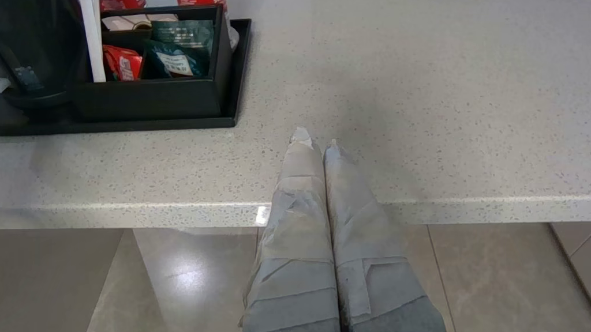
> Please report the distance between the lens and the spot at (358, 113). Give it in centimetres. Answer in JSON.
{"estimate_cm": 42.0}
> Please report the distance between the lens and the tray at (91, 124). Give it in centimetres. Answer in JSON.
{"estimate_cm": 41.2}
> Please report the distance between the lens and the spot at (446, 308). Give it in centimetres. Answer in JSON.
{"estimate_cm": 116.8}
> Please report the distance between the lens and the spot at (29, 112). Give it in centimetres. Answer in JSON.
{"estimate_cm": 44.0}
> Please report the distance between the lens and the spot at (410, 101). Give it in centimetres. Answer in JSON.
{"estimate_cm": 43.2}
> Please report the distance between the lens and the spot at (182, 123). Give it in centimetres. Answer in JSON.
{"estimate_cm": 40.5}
